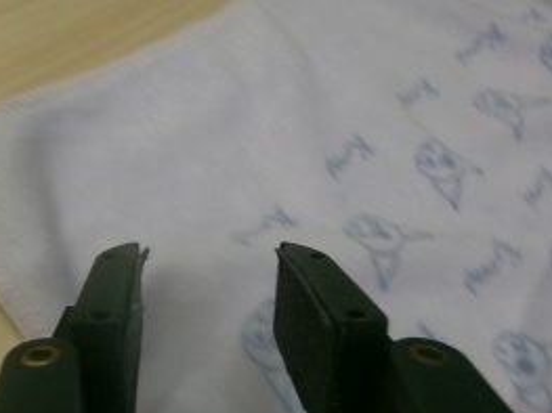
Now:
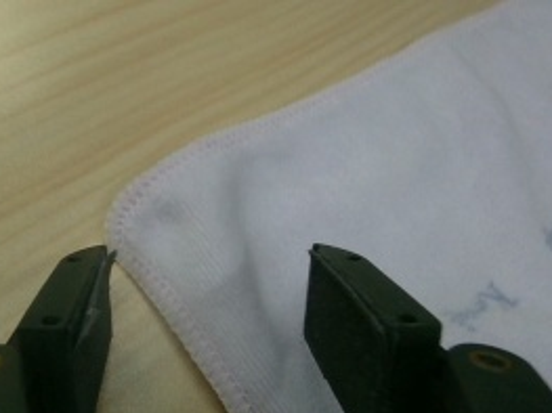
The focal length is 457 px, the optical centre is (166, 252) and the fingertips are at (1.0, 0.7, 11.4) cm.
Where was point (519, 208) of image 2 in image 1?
[308, 143]
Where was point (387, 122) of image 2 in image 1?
[195, 76]
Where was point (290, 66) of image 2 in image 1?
[107, 30]
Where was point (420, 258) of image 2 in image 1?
[216, 192]
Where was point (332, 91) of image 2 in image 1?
[146, 50]
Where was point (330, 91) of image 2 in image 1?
[145, 50]
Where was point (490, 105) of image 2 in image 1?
[292, 57]
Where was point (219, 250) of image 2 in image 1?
[21, 199]
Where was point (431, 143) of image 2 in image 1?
[234, 93]
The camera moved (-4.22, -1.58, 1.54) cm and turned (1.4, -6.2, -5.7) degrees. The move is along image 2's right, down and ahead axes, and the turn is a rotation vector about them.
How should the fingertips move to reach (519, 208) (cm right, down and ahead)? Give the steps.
In image 1: (308, 143)
Lens distortion: small
With the camera's turn undone = (308, 143) rotated by (-1.4, 6.2, 5.7) degrees = (373, 168)
Disparity in x = 373 − 519 = -146 px
Pixels from centre = 373 − 166 = 207 px
Depth = (focal length × move right − pixels from centre × move ahead) ÷ disparity = (457 × (-4.22) − 207 × 1.54) ÷ (-146) = (-1928.54 − 318.78) ÷ (-146) = -2247.32 ÷ (-146) = 15.4 cm
Right of the camera = (x − centre x) × depth ÷ focal length = (519 − 166) × 15.4 ÷ 457 = 11.9 cm
Down from the camera = (y − centre y) × depth ÷ focal length = (208 − 252) × 15.4 ÷ 457 = -1.5 cm
Offset = (right, down, depth) − fingertips = (11.9, -1.5, 15.4) − (1.0, 0.7, 11.4) = (10.9, -2.2, 4.0) cm
Between the fingers? no
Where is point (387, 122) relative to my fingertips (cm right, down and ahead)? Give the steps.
In image 1: (195, 76)
Lens distortion: small
With the camera's turn undone = (195, 76) rotated by (-1.4, 6.2, 5.7) degrees = (262, 92)
Disparity in x = 262 − 387 = -125 px
Pixels from centre = 262 − 166 = 96 px
Depth = (focal length × move right − pixels from centre × move ahead) ÷ disparity = (457 × (-4.22) − 96 × 1.54) ÷ (-125) = (-1928.54 − 147.84) ÷ (-125) = -2076.38 ÷ (-125) = 16.6 cm
Right of the camera = (x − centre x) × depth ÷ focal length = (387 − 166) × 16.6 ÷ 457 = 8.0 cm
Down from the camera = (y − centre y) × depth ÷ focal length = (122 − 252) × 16.6 ÷ 457 = -4.7 cm
Offset = (right, down, depth) − fingertips = (8.0, -4.7, 16.6) − (1.0, 0.7, 11.4) = (7.0, -5.4, 5.2) cm
Between the fingers? no
